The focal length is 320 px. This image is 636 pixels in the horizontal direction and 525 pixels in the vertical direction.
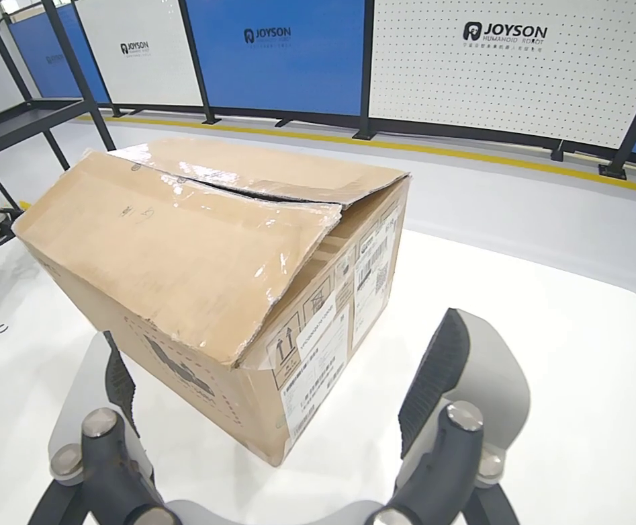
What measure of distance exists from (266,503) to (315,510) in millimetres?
41

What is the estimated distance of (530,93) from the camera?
1.980 metres

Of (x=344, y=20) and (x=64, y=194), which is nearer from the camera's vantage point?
(x=64, y=194)

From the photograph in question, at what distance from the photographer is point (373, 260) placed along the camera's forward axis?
0.960 ft

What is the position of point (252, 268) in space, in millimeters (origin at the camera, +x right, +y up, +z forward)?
(-40, -6, 193)

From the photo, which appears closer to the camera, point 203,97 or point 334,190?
point 334,190

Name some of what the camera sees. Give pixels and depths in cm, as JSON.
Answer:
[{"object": "box", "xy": [219, 267], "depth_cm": 20.1}]

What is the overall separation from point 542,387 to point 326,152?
84.54 inches

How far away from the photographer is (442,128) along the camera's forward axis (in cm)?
230.1

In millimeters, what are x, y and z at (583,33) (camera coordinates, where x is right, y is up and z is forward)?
(1319, 1135, 1719)

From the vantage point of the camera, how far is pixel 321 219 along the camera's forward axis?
0.665ft

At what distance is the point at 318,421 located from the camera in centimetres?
29.8

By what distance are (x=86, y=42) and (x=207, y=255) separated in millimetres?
4138

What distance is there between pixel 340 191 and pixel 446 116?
2.325 meters

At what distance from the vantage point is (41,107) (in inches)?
34.21

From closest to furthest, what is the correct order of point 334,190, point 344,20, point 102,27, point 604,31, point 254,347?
point 254,347
point 334,190
point 604,31
point 344,20
point 102,27

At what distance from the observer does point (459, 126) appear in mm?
2250

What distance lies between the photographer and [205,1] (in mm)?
2440
